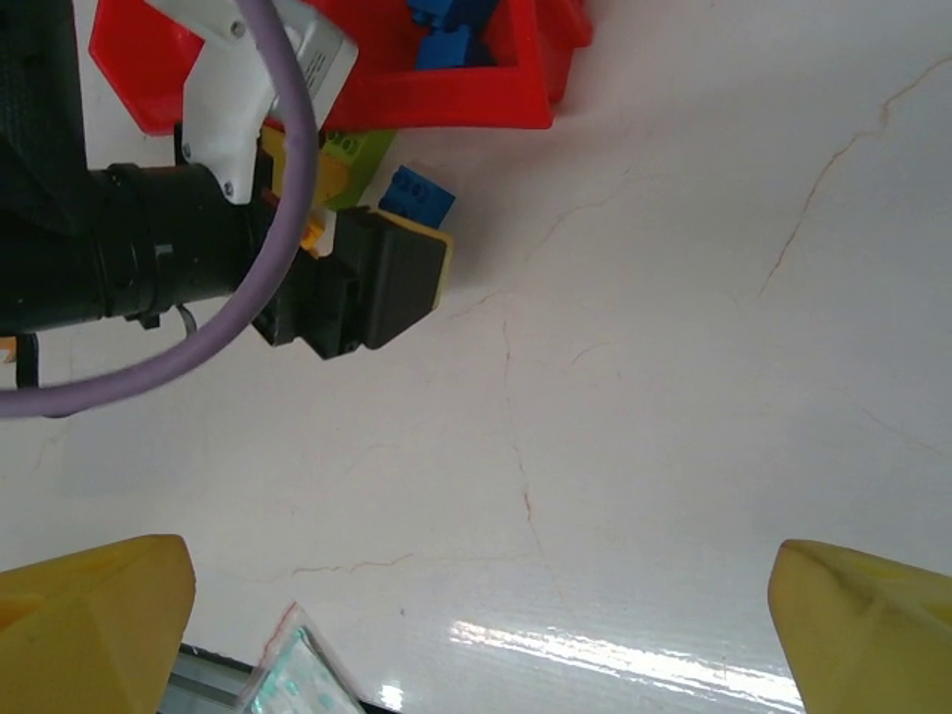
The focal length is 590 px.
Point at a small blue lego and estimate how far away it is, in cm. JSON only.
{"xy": [411, 197], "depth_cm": 32.2}
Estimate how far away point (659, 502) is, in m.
0.259
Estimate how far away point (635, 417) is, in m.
0.269
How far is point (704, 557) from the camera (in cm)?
24.8
